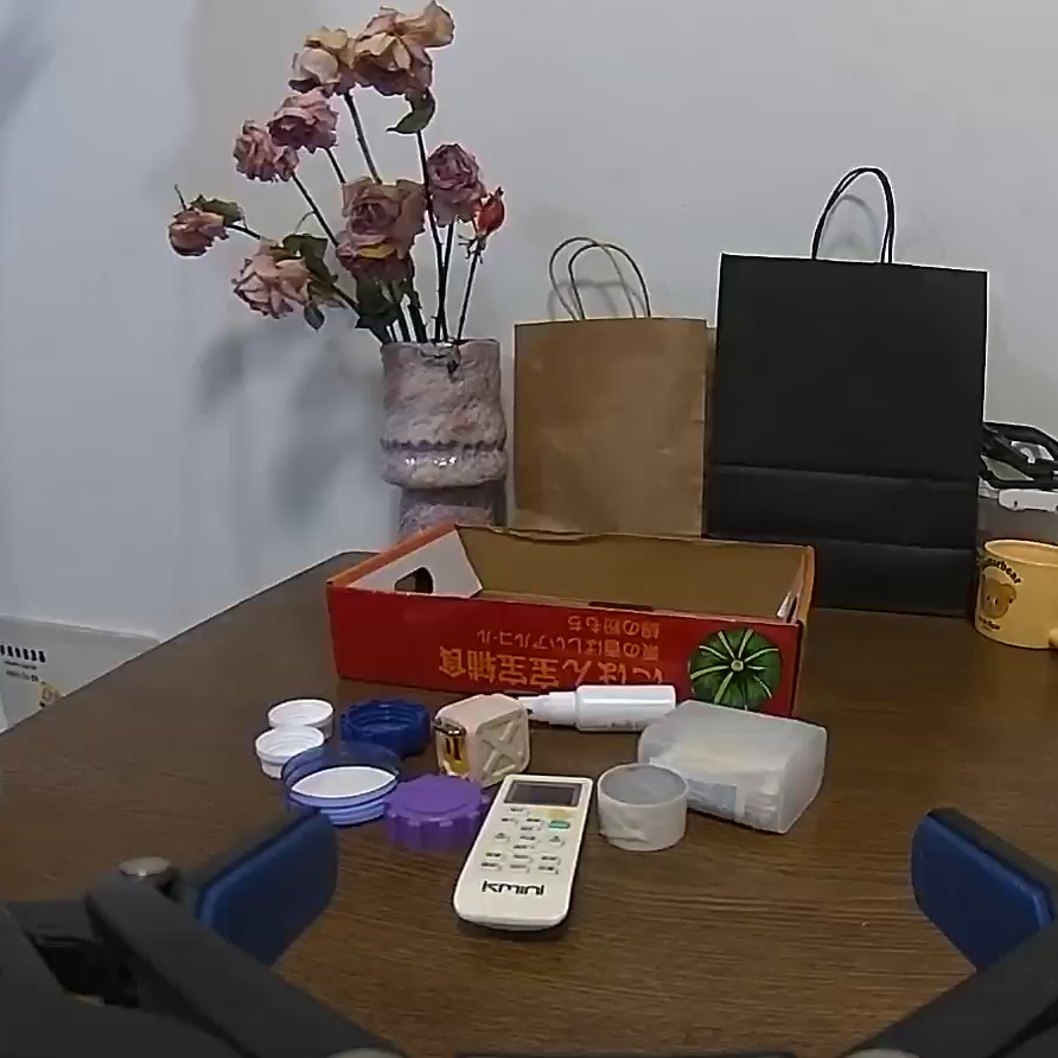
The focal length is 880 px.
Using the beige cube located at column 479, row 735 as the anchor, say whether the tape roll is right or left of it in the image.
Right.
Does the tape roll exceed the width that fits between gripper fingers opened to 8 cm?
No.
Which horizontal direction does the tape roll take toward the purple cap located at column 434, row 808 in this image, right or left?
Left.
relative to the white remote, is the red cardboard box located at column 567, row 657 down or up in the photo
Up.
